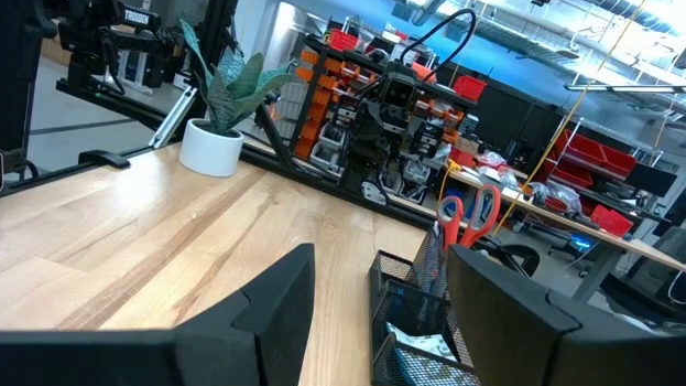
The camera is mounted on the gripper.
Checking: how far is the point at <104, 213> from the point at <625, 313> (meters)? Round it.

3.30

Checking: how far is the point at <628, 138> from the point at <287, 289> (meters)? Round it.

6.00

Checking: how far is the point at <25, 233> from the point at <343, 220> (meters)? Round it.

0.44

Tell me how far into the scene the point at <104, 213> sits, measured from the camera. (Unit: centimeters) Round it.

40

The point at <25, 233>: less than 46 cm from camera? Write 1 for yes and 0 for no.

1

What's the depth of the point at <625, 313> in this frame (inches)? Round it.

100

